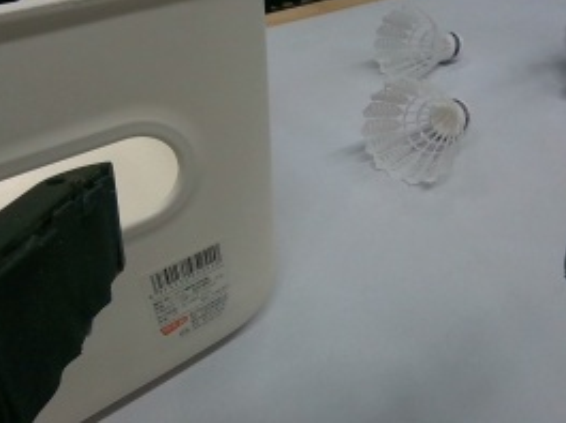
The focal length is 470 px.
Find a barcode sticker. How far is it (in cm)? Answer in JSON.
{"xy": [189, 285], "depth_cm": 15.6}
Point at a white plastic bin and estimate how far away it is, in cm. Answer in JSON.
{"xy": [103, 69], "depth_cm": 10.6}
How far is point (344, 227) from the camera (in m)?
0.251
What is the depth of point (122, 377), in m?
0.160
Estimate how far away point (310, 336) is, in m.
0.196
